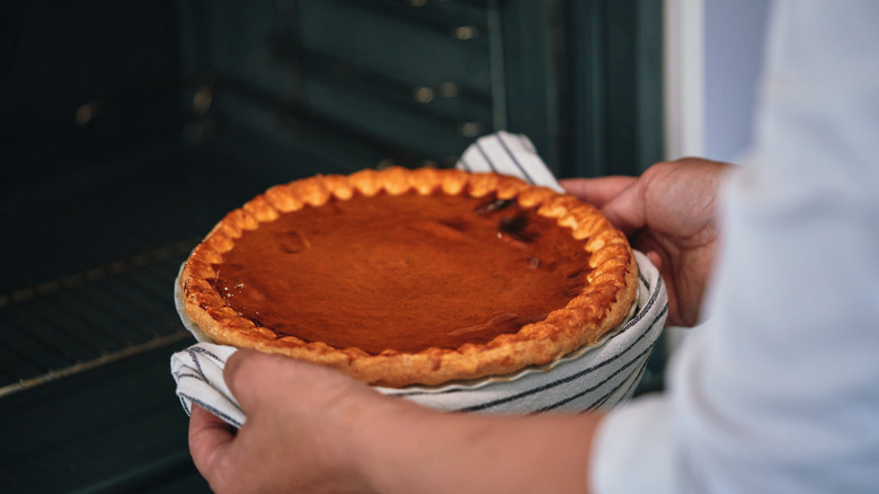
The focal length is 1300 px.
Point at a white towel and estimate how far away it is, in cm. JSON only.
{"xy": [499, 393], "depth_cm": 64.4}
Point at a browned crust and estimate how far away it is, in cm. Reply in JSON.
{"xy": [434, 360], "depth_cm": 64.2}
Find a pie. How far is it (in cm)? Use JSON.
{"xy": [413, 275], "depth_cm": 74.6}
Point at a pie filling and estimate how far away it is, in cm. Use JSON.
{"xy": [401, 273], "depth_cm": 74.9}
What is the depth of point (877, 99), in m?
0.466
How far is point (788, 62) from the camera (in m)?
0.483
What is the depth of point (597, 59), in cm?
96.6
